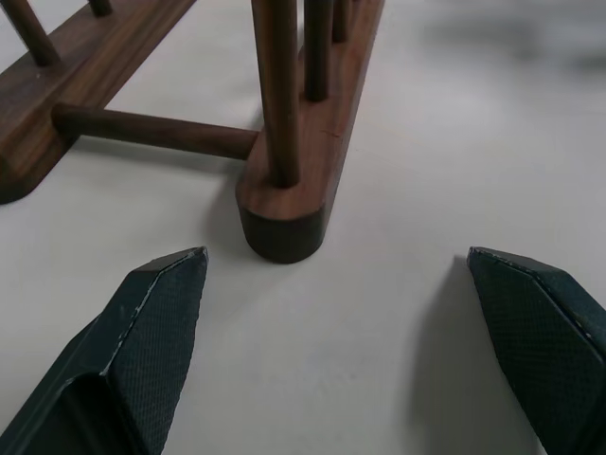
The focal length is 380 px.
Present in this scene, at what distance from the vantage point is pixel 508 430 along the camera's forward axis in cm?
8.1

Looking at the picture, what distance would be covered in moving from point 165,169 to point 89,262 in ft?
0.129

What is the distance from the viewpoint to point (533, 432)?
80 mm

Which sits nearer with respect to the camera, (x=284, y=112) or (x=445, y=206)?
(x=284, y=112)

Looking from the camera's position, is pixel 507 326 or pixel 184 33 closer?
pixel 507 326

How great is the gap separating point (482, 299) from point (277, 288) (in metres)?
0.053

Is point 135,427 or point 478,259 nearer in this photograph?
point 135,427

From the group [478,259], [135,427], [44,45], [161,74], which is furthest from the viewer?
[161,74]

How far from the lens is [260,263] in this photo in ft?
0.346

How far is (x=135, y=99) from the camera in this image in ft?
0.515

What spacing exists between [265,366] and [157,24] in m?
0.178

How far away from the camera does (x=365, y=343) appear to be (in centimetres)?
9.2

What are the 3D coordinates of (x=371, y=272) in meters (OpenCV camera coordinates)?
(0.019, 0.012, 0.104)

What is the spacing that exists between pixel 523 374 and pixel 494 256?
2.7cm

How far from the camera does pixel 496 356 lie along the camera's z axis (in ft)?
0.293

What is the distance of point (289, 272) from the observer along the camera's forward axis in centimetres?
10.4

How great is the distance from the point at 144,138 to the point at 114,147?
0.070ft

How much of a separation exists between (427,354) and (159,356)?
62 mm

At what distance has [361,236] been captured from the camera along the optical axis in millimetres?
111

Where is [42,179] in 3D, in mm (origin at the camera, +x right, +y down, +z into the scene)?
(-89, -17, 126)

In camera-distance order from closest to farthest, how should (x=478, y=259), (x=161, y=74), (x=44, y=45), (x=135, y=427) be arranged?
(x=135, y=427) → (x=478, y=259) → (x=44, y=45) → (x=161, y=74)

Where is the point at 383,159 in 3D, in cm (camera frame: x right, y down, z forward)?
(2.8, -2.4, 12.8)

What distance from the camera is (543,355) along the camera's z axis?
0.070m
